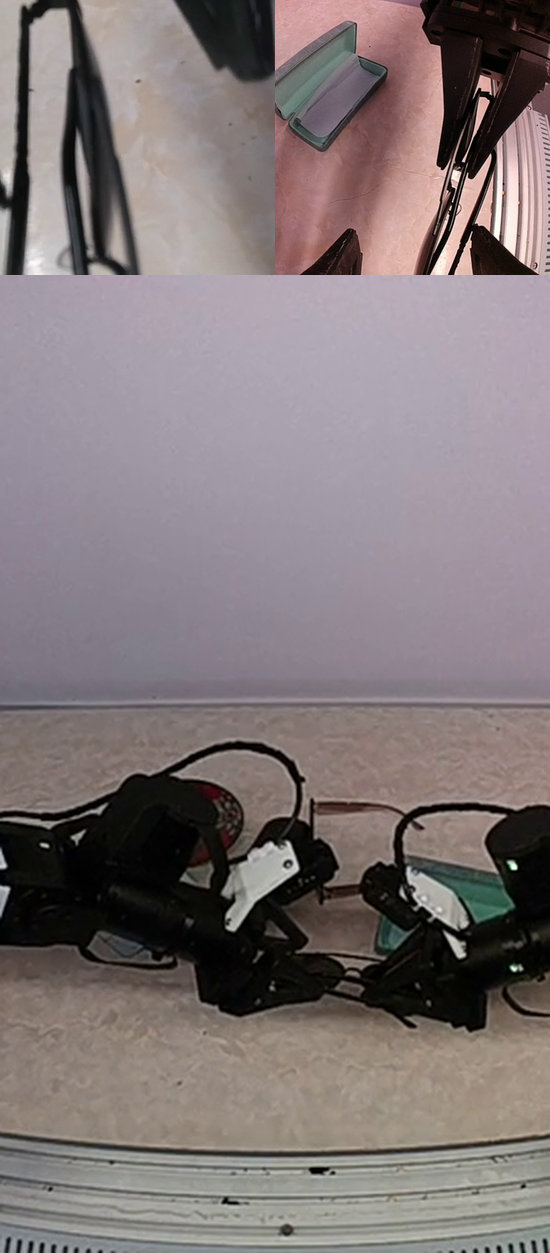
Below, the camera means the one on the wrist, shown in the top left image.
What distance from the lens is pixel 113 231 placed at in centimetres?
23.8

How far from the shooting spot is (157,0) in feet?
0.974

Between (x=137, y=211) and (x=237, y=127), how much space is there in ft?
0.211

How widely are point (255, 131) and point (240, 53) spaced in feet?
0.463

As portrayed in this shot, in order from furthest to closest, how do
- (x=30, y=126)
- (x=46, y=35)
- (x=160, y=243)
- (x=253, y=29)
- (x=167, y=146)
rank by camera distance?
(x=46, y=35) → (x=30, y=126) → (x=167, y=146) → (x=160, y=243) → (x=253, y=29)

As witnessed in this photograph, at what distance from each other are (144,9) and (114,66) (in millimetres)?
42

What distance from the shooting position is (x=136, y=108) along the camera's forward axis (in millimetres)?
266

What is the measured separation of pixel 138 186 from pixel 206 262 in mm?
49

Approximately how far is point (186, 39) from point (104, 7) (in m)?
0.058

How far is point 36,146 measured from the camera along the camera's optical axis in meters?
0.268

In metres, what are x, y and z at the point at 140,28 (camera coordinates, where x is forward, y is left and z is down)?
(0.290, -0.002, -0.063)

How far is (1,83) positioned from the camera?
293 mm

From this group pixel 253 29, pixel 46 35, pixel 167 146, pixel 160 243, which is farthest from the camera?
pixel 46 35

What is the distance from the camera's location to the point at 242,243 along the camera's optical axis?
224mm

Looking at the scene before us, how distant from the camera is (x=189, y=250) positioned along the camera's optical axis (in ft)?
0.746

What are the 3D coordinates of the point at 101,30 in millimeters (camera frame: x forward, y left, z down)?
(295, 21, -63)

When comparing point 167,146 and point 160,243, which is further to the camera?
point 167,146

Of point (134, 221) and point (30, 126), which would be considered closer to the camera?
point (134, 221)

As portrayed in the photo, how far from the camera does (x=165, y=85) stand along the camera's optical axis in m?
0.269

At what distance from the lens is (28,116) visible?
277 millimetres

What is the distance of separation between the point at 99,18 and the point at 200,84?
79 mm

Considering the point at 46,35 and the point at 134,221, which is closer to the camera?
the point at 134,221

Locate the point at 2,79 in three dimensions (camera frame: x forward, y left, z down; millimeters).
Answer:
(293, 80, -34)
